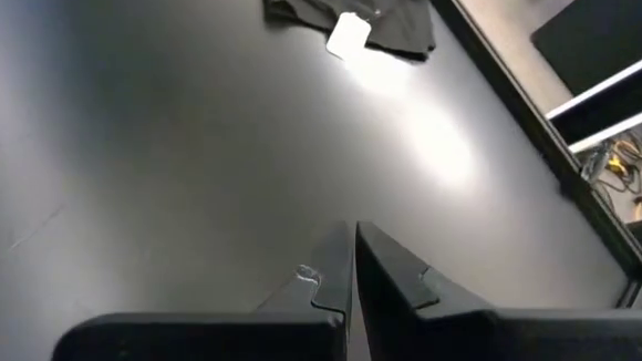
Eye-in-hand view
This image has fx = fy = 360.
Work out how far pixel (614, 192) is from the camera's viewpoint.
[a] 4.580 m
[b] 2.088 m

[b]

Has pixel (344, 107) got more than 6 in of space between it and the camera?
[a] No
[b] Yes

[b]

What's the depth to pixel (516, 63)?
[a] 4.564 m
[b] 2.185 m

[b]

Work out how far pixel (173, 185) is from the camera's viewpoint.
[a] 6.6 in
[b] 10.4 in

[b]

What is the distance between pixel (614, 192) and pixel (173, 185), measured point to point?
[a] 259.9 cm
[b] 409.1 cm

[a]

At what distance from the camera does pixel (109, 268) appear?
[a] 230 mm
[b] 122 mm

[a]

